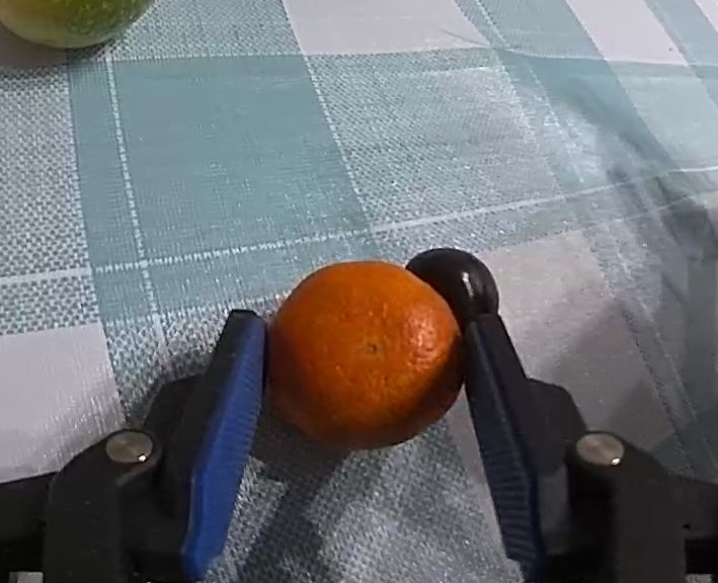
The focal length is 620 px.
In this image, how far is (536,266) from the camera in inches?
8.72

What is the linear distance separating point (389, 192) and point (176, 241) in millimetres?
75

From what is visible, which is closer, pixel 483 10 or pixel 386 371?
pixel 386 371

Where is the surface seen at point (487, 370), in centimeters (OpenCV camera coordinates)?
(2.2, 1.4, 10.4)

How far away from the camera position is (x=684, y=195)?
27.8 cm

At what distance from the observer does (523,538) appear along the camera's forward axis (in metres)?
0.077

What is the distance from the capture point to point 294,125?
0.677 ft

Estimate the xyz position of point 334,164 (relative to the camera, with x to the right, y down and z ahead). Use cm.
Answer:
(-0.8, -4.3, 20.6)

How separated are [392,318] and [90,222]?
94 millimetres

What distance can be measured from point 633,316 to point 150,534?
0.209 meters

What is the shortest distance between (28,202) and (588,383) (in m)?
0.190

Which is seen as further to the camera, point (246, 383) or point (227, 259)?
point (227, 259)

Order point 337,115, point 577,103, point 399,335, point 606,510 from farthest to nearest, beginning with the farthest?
point 577,103, point 337,115, point 399,335, point 606,510

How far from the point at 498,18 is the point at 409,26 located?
0.058 m

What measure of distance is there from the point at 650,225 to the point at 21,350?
9.82 inches

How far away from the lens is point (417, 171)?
219mm

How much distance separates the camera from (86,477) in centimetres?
7.4

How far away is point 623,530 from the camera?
0.065 metres

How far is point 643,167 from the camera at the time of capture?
274 millimetres

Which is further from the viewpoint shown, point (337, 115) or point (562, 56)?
point (562, 56)

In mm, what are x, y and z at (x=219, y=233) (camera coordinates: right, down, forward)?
(-41, -17, 180)

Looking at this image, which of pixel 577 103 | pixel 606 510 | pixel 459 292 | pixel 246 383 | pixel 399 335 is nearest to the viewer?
pixel 606 510

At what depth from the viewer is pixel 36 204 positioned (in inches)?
6.33
